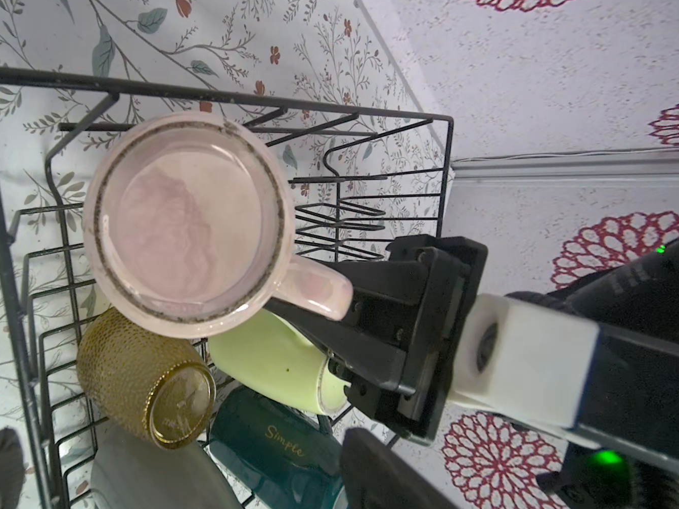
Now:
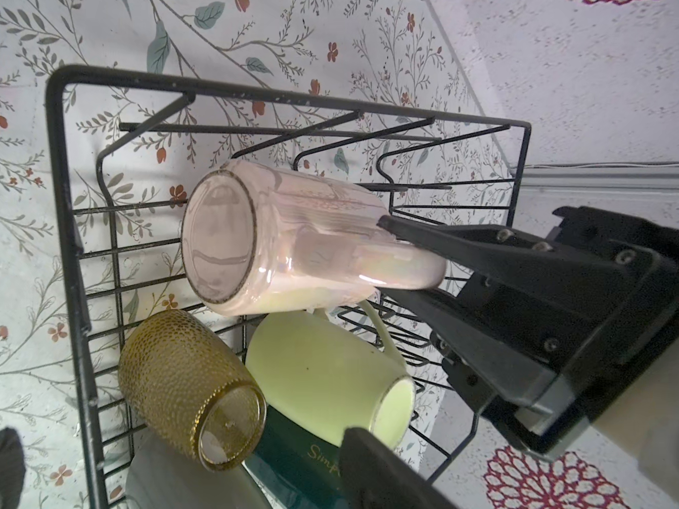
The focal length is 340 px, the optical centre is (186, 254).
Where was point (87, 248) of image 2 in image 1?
[39, 246]
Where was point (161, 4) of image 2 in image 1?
[103, 10]
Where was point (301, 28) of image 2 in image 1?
[243, 33]
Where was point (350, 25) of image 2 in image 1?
[290, 30]
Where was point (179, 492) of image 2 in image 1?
[139, 477]
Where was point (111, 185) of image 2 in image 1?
[62, 184]
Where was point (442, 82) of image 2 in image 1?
[381, 83]
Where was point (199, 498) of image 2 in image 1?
[159, 480]
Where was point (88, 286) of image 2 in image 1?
[42, 283]
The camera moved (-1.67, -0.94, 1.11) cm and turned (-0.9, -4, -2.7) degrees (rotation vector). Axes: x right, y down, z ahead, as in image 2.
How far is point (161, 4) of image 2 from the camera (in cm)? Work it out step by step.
Match in image 1: (103, 10)
Lens distortion: small, but non-square pixels can throw off triangulation
Estimated depth ≈ 22.8 cm
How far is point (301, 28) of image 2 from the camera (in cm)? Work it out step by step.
Match in image 1: (243, 33)
Lens distortion: small, but non-square pixels can throw off triangulation
Estimated depth ≈ 29.9 cm
